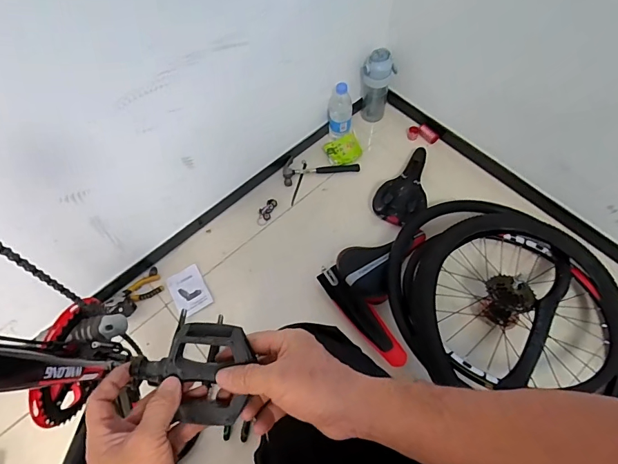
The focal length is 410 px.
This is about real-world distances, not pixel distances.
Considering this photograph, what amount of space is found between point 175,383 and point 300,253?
71.1 cm

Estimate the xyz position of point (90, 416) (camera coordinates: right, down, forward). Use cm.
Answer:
(-19.6, 16.6, 35.4)

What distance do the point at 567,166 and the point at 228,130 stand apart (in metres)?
0.831

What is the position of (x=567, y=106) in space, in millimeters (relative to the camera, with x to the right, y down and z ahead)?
(559, -272, 907)

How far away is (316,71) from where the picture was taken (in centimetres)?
113.3

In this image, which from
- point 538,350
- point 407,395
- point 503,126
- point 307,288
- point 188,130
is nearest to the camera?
point 407,395

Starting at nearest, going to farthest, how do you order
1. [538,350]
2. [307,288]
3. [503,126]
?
[538,350] < [307,288] < [503,126]

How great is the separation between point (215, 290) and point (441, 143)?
0.799 meters

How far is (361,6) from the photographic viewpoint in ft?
3.533

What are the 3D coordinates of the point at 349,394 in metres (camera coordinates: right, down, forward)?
(0.033, 0.131, 0.326)

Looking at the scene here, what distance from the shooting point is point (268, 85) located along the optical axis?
1.045m

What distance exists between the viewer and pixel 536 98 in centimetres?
99.2

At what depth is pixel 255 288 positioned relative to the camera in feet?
3.446

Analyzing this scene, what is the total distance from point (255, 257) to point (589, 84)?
83.0cm

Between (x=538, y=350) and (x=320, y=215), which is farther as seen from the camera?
(x=320, y=215)

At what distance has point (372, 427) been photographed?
12.83 inches

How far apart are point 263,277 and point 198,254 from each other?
20.7 cm

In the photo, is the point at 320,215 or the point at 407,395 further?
the point at 320,215

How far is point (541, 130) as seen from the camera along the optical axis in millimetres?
1031

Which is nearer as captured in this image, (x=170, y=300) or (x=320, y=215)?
(x=170, y=300)

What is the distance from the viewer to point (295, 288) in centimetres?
101.6

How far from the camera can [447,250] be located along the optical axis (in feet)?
3.103

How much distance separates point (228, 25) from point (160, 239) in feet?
1.755
